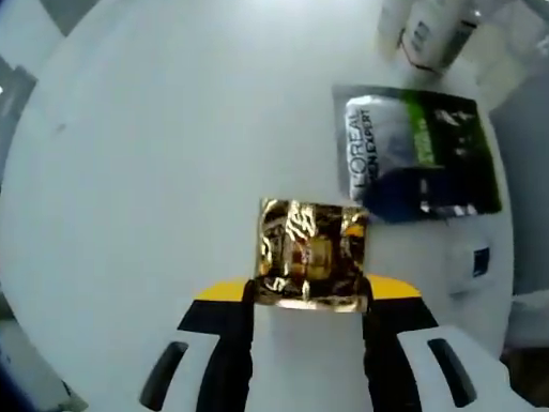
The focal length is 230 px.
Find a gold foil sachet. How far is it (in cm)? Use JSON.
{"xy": [311, 243], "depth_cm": 12.8}
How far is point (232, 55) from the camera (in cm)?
20.4
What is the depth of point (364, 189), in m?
0.156
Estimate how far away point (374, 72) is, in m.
0.189
